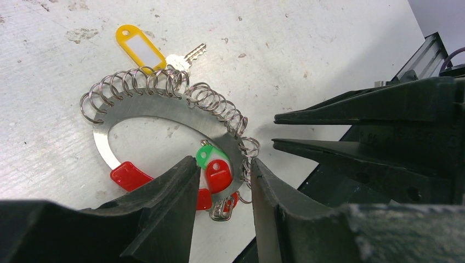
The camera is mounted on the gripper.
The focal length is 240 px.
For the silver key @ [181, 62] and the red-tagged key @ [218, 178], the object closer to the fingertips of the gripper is the red-tagged key.
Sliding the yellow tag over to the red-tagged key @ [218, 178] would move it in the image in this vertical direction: down.
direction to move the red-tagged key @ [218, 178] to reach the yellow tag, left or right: left
